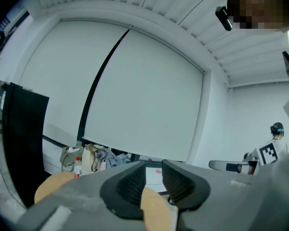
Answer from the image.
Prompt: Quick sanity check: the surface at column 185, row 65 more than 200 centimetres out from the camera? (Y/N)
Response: N.

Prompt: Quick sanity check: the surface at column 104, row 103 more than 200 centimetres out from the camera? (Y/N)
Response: N.

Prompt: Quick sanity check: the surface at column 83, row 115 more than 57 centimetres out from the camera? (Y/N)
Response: Y.

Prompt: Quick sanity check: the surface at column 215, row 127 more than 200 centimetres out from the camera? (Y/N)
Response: N.

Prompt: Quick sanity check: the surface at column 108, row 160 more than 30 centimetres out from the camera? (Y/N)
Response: Y.

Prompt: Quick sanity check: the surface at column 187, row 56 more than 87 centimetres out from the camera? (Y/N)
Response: Y.

